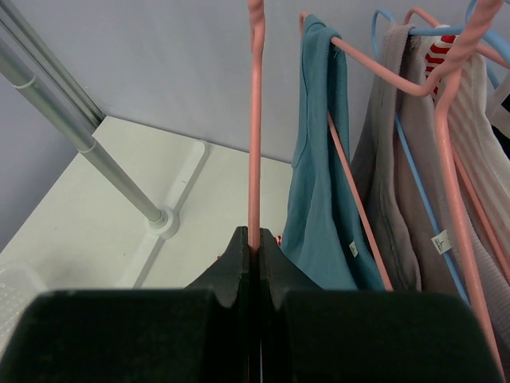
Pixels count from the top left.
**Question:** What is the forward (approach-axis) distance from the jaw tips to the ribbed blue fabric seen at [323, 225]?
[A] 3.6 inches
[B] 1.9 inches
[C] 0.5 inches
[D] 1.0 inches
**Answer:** A

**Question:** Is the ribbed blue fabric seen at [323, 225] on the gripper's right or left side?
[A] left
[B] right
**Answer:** B

